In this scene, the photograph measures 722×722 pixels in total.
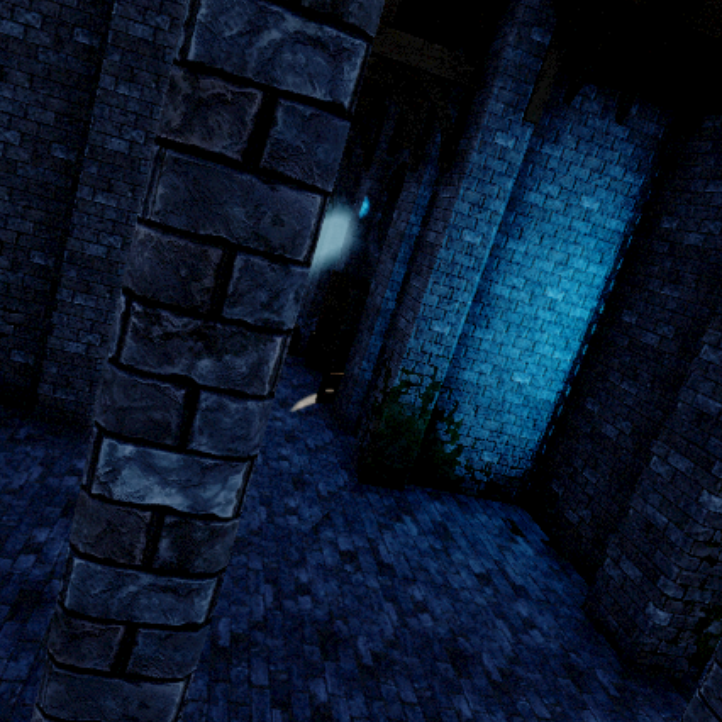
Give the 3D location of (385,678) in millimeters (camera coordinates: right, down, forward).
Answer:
(209, 3145, 5853)

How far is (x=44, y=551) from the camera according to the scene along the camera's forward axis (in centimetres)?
572

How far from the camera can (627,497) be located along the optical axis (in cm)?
847

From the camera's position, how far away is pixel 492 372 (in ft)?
31.5

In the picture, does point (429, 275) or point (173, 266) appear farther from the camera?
point (429, 275)

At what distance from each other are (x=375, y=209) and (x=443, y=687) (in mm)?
10186

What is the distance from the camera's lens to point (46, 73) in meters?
6.58

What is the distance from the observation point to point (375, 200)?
13.5 metres

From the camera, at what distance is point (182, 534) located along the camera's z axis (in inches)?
65.1

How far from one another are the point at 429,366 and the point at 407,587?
129 inches

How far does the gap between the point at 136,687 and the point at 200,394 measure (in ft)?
3.39

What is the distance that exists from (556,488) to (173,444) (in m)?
9.37

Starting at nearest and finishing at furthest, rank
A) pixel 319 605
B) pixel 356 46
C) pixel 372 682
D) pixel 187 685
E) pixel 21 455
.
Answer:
pixel 356 46
pixel 187 685
pixel 372 682
pixel 319 605
pixel 21 455

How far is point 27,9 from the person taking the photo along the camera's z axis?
20.6 ft

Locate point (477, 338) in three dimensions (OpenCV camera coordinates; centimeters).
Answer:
(190, -43, 930)

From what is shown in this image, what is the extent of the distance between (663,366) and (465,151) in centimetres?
425

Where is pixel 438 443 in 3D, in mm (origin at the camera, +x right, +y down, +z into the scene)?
(1298, 1380, 9838)

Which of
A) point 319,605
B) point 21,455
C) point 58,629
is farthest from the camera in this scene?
point 21,455

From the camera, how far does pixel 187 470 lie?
1.59m

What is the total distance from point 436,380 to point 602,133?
469 centimetres

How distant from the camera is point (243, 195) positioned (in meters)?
1.36

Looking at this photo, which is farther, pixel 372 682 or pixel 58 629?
pixel 372 682

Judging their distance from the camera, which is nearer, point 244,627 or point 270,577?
point 244,627
